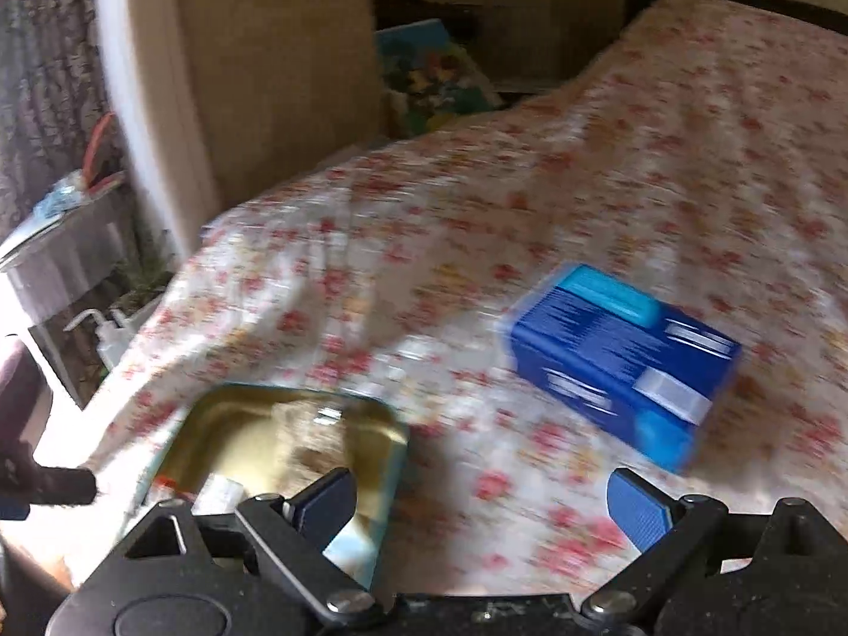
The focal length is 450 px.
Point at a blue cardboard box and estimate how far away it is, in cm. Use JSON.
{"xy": [624, 365], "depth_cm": 26.6}
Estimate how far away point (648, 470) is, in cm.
27.7
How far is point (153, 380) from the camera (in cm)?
34.5
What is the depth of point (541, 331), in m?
0.296
